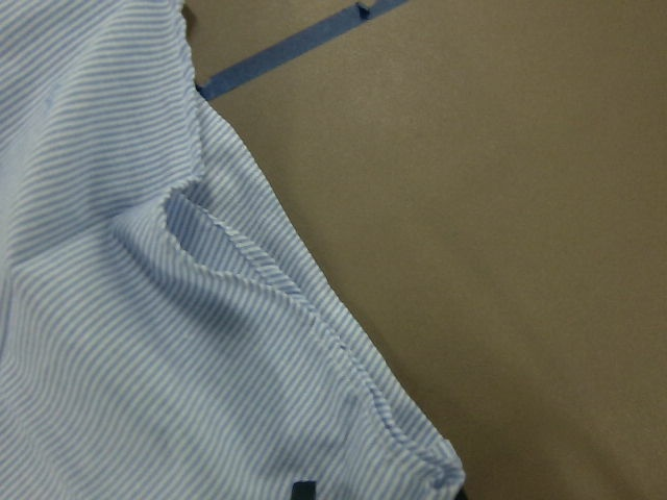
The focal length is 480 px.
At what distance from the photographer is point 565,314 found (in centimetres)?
16.6

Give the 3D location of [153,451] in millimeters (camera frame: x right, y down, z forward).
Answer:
(-63, 70, 166)

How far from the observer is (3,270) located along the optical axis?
0.174 metres

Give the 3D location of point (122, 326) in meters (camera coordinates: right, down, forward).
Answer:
(-0.077, 0.028, 0.175)

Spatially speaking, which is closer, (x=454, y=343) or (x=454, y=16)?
(x=454, y=343)

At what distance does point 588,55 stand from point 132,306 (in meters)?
0.197

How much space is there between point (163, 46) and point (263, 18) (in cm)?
4.3

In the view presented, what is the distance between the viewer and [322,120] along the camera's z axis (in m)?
0.187

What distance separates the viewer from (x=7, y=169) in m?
0.190

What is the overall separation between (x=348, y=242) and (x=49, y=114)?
123 millimetres

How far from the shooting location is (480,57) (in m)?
0.188

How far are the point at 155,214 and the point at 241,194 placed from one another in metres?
0.033

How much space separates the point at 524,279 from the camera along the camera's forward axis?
169 mm

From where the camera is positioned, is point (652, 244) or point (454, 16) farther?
point (454, 16)

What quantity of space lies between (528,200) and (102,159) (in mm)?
161

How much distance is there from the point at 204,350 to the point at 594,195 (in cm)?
15.3

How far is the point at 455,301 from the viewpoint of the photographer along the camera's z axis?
0.558 ft

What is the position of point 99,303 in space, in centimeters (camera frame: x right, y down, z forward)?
(-8.5, 2.0, 17.4)

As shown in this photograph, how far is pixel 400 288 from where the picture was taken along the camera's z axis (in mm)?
173

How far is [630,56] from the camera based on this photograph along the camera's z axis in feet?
0.599
